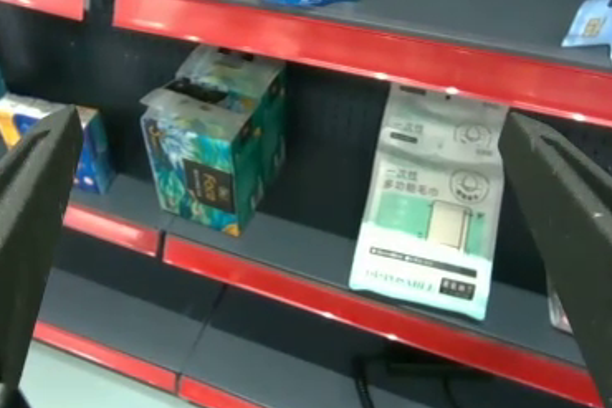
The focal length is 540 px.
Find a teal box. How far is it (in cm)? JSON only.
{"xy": [200, 142], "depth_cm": 66.0}
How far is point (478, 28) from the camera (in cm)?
44.8
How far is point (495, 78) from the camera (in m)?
0.434
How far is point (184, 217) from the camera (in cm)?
77.8
